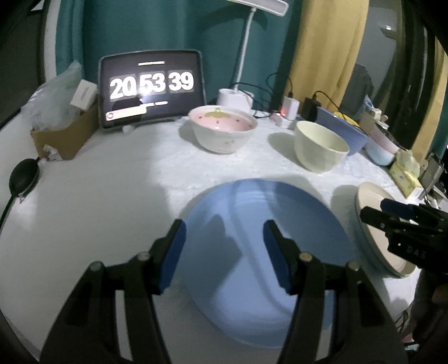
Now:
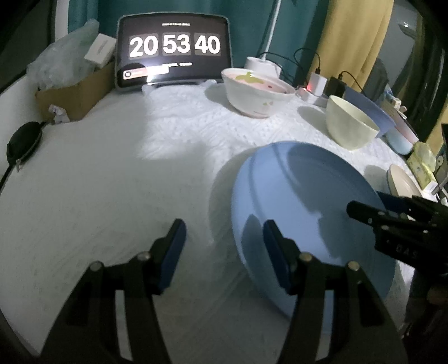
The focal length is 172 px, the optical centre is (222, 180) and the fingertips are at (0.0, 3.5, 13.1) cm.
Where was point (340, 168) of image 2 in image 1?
[298, 199]
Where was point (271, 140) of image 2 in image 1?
[232, 177]
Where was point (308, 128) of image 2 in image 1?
[274, 157]
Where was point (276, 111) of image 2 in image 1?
[243, 144]
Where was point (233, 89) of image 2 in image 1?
[198, 130]
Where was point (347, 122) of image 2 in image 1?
[312, 149]
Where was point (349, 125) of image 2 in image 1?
[314, 152]
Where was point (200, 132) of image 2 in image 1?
[168, 173]
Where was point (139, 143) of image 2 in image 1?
[119, 184]
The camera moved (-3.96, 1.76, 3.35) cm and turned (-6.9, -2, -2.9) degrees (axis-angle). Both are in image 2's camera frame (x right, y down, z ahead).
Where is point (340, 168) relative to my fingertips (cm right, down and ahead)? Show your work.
Match in image 1: (298, 199)
Lens distortion: too large to triangulate
Estimated depth ≈ 17.9 cm
Right of the camera ≈ 14.8 cm
Down from the camera ≈ -1.5 cm
From the fingertips = (right, down, depth) - fingertips = (14.8, -1.5, 17.9) - (0.0, 3.5, 13.1) = (14.8, -5.0, 4.8) cm
Between the fingers? no
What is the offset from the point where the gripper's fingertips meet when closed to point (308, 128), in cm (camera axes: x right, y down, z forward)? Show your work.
Match in image 1: (274, 157)
Lens distortion: too large to triangulate
Estimated depth ≈ 26.6 cm
Right of the camera ≈ 15.0 cm
Down from the camera ≈ -9.1 cm
From the fingertips = (right, down, depth) - fingertips = (15.0, -9.1, 26.6) - (0.0, 3.5, 13.1) = (15.0, -12.6, 13.5) cm
Between the fingers? no
